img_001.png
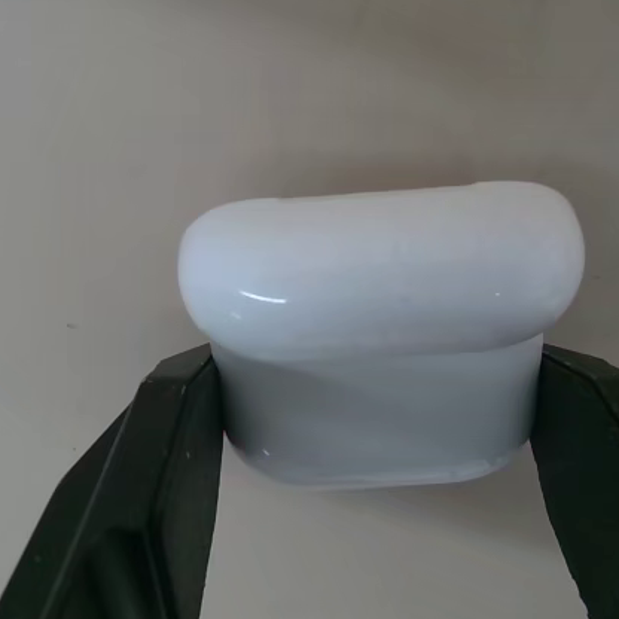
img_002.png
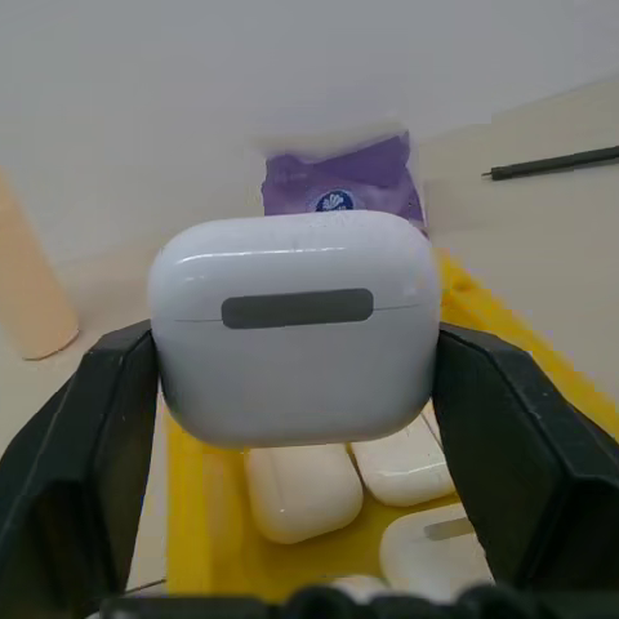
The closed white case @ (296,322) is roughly 4.9 centimeters across.
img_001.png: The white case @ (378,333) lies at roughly 7.5 centimeters from the camera.
